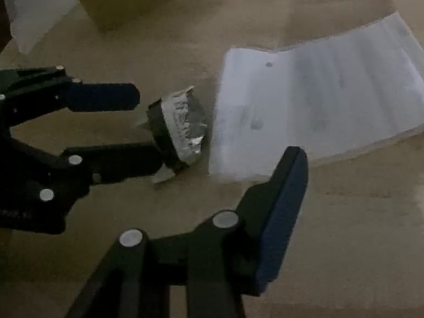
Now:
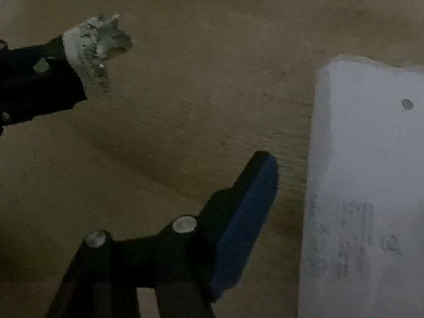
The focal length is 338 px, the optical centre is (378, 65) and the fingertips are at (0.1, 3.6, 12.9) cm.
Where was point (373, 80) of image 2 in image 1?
[250, 55]
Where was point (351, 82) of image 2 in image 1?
[237, 58]
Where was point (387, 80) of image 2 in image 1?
[259, 54]
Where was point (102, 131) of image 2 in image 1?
[95, 123]
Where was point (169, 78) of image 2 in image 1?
[137, 85]
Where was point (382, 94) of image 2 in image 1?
[255, 61]
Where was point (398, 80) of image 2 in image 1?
[266, 53]
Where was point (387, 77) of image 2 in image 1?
[259, 53]
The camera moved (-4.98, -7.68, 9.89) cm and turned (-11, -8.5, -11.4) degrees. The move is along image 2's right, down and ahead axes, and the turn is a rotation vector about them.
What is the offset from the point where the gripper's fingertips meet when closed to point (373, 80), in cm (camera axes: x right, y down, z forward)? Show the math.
Match in image 1: (250, 55)
Lens distortion: small
Corrected for the turn = (250, 55) rotated by (11, 8.5, 11.4) degrees = (312, -29)
Parallax in y = -29 - 80 = -109 px
Pixels from centre = -29 - 65 = -94 px
Depth = (focal length * move down - pixels from centre * move ahead) / parallax = (338 * (-7.68) - (-94) * 9.89) / (-109) = (-2595.84 - (-929.66)) / (-109) = -1666.18 / (-109) = 15.3 cm
Right of the camera = (x - centre x) * depth / focal length = (373 - 378) * 15.3 / 338 = -0.2 cm
Down from the camera = (y - centre y) * depth / focal length = (80 - 65) * 15.3 / 338 = 0.7 cm
From the fingertips = (right, down, depth) - fingertips = (-0.2, 0.7, 15.3) - (0.1, 3.6, 12.9) = (-0.3, -2.9, 2.4) cm
Between the fingers? no
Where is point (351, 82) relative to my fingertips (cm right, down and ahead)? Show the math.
Match in image 1: (237, 58)
Lens distortion: large, but it has little effect on this depth
Corrected for the turn = (237, 58) rotated by (11, 8.5, 11.4) degrees = (300, -28)
Parallax in y = -28 - 82 = -110 px
Pixels from centre = -28 - 65 = -93 px
Depth = (focal length * move down - pixels from centre * move ahead) / parallax = (338 * (-7.68) - (-93) * 9.89) / (-110) = (-2595.84 - (-919.77)) / (-110) = -1676.07 / (-110) = 15.2 cm
Right of the camera = (x - centre x) * depth / focal length = (351 - 378) * 15.2 / 338 = -1.2 cm
Down from the camera = (y - centre y) * depth / focal length = (82 - 65) * 15.2 / 338 = 0.8 cm
From the fingertips = (right, down, depth) - fingertips = (-1.2, 0.8, 15.2) - (0.1, 3.6, 12.9) = (-1.3, -2.8, 2.3) cm
Between the fingers? no
